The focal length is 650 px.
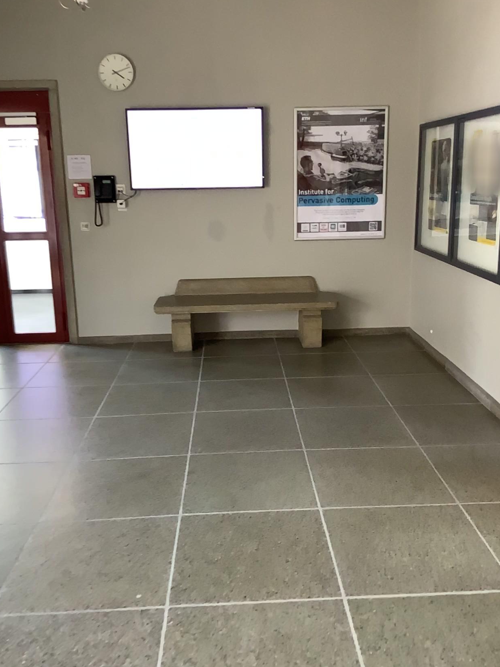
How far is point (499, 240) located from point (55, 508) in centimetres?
311

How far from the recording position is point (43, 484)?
3545 millimetres

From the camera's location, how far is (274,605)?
99.5 inches

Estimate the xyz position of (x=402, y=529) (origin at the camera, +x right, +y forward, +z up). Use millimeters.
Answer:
(696, 3014, -897)

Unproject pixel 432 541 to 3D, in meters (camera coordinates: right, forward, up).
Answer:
(0.81, 2.91, -0.92)

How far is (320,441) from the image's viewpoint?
398cm

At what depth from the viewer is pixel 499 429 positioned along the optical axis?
13.5ft

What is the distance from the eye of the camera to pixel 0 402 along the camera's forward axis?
4.79m

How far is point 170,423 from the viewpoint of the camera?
170 inches

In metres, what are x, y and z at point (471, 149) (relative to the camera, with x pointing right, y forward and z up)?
(1.55, 4.47, 1.28)

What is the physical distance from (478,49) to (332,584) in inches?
142

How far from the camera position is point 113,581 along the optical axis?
8.91 feet

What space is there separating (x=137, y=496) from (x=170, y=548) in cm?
53

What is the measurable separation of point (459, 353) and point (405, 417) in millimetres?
891

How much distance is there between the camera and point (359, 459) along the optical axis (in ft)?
12.2

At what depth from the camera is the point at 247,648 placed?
232 centimetres

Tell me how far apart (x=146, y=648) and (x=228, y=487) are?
3.87 ft
